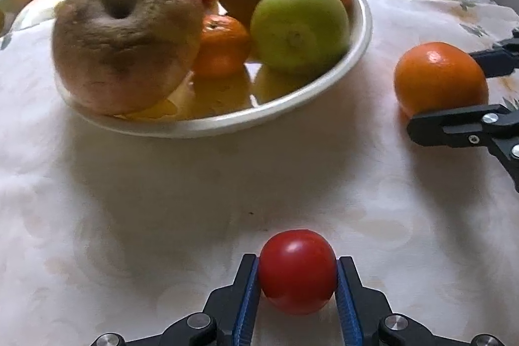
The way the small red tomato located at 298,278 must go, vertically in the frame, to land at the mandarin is up.
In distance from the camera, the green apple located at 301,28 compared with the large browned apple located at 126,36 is farther.
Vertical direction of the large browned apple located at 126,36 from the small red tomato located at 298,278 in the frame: up
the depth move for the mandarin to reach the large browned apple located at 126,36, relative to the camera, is closer
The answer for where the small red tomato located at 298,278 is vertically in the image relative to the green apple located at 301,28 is down.
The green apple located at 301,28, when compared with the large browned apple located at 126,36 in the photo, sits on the right.
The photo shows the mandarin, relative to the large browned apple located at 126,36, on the right.
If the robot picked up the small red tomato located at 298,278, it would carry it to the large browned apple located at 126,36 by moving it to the left in the frame.
